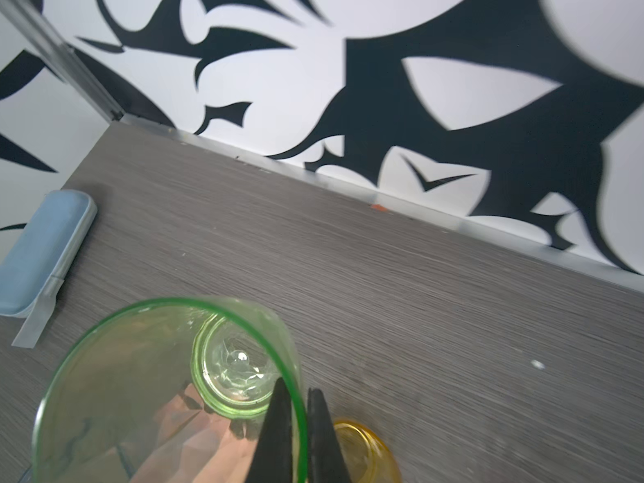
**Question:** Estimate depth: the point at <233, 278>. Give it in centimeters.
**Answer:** 35.9

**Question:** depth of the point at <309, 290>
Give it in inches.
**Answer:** 13.5

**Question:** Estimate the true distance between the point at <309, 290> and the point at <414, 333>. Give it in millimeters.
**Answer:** 130

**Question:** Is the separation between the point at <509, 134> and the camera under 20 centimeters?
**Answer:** No.

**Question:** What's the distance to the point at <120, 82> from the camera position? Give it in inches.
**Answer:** 17.9

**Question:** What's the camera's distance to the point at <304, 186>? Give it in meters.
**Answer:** 0.402

